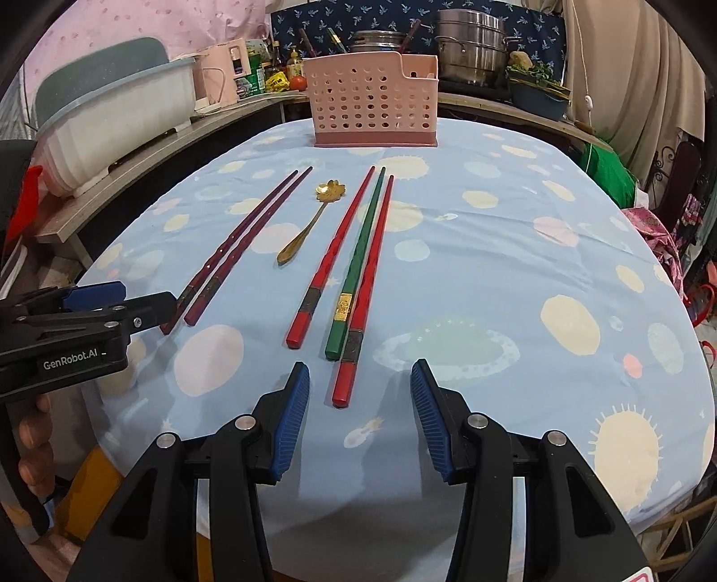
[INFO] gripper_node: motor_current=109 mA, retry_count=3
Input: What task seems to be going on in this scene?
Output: Someone seems to be using hand-held grippers to sort or pick up utensils laid out on a table.
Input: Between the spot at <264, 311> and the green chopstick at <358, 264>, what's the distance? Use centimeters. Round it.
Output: about 7cm
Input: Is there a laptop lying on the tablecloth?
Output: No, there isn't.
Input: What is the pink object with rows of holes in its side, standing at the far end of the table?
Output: A plastic basket
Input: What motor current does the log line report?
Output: 109 mA
